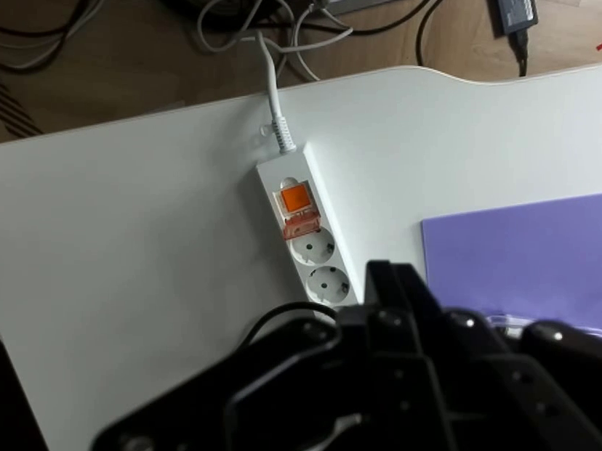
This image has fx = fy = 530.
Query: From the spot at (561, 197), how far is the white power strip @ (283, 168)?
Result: Roughly 0.255 m.
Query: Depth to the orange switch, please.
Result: Roughly 0.474 m.
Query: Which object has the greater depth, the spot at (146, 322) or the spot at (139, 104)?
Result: The spot at (139, 104).
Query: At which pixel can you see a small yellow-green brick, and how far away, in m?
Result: Small yellow-green brick not found.
